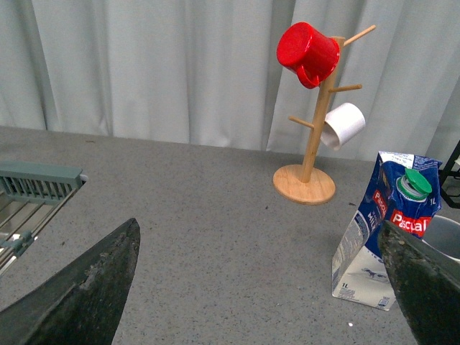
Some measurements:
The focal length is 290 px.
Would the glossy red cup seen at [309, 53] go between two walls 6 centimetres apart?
no
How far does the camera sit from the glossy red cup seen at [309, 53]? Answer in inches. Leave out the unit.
15.7
